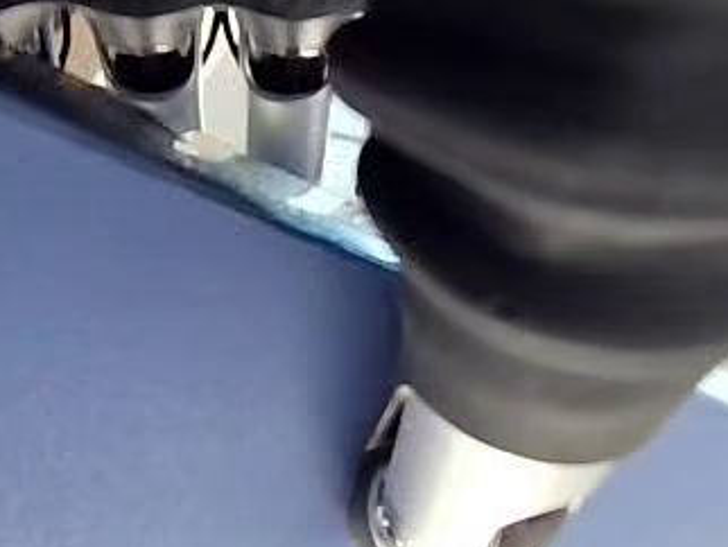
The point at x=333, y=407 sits 10 centimetres from the camera.
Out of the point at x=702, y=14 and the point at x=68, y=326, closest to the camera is the point at x=702, y=14.
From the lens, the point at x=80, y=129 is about 7 centimetres away.
